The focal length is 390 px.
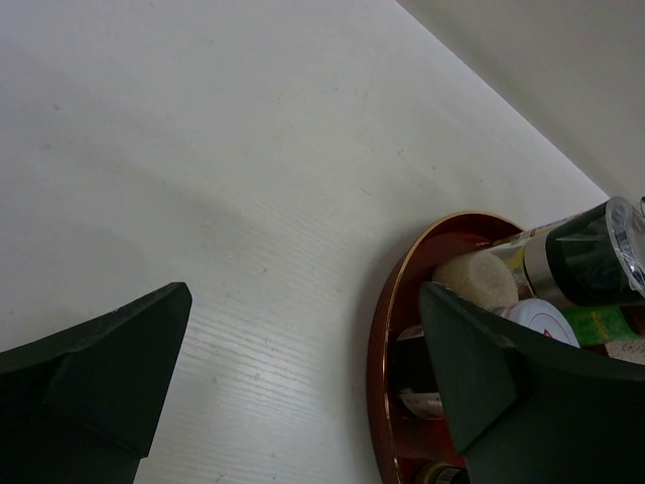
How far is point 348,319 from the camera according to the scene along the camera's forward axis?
0.856 ft

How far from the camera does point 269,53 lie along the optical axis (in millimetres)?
303

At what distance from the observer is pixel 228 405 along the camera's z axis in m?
0.202

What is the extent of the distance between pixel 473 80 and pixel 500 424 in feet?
1.601

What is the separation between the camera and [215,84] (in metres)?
0.265

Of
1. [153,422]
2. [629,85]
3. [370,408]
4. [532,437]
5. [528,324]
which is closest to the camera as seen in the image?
[532,437]

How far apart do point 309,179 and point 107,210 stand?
135 millimetres

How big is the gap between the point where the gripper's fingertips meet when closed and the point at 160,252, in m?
0.099

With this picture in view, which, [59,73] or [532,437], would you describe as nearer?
[532,437]

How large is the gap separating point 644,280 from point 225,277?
0.223 meters

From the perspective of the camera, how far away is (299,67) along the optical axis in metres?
0.317

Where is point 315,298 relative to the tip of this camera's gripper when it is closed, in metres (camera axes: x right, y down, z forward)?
(0.005, 0.016, 0.103)

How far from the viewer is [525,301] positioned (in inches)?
8.08

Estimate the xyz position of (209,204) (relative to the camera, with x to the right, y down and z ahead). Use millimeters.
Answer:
(-63, -26, 234)

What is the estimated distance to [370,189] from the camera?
314 millimetres

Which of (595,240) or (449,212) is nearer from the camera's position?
(595,240)

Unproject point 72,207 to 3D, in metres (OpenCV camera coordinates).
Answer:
(-0.120, -0.020, 0.193)

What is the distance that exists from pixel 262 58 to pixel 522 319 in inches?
9.88

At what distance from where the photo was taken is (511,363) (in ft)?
0.260

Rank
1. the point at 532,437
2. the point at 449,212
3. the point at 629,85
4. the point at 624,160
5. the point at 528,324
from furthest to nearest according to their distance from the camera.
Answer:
1. the point at 624,160
2. the point at 629,85
3. the point at 449,212
4. the point at 528,324
5. the point at 532,437

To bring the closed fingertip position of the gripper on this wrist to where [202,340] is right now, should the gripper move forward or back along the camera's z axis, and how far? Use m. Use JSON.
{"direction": "forward", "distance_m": 0.056}

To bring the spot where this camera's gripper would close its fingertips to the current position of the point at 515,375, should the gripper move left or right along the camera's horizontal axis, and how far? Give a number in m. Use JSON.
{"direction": "right", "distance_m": 0.045}

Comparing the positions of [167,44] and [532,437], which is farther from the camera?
[167,44]

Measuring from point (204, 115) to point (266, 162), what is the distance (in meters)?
0.050

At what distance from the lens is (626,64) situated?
47.1 cm

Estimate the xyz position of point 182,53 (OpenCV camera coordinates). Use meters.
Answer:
(-0.088, -0.129, 0.259)

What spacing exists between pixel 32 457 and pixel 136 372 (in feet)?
0.121
